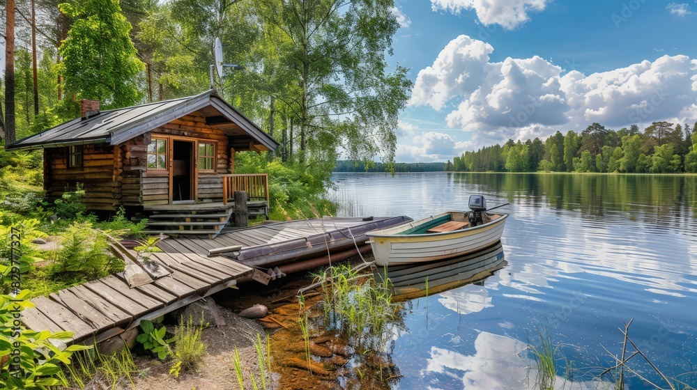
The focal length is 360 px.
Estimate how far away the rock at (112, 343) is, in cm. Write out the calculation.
Edge pixels: (98, 352), (123, 340)
Real size ≈ 32.9 cm
Size in the image = √((123 - 98)² + (352 - 340)²) = 28 px
Depth = focal length × real size / size in the image = 360 × 32.9 / 28 = 423.0 cm
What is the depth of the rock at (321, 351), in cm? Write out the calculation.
Edge pixels: (310, 348), (332, 354)
Real size ≈ 32.6 cm
Size in the image = √((332 - 310)² + (354 - 348)²) = 23 px
Depth = focal length × real size / size in the image = 360 × 32.6 / 23 = 510.3 cm
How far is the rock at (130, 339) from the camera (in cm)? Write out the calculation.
Edge pixels: (121, 340), (138, 331)
Real size ≈ 24.1 cm
Size in the image = √((138 - 121)² + (340 - 331)²) = 19 px
Depth = focal length × real size / size in the image = 360 × 24.1 / 19 = 456.6 cm
